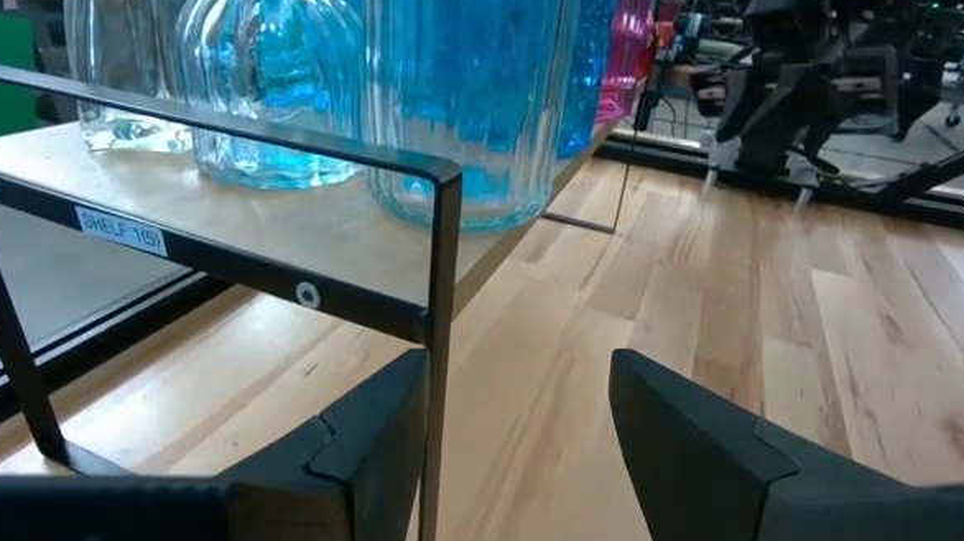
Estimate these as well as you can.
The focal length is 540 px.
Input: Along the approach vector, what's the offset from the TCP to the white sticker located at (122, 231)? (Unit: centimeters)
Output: 5.6 centimeters
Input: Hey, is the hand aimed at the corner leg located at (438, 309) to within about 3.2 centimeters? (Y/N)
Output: Y
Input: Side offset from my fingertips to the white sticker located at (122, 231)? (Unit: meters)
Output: Left: 0.116 meters
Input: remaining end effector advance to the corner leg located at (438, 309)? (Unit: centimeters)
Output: 2.4 centimeters
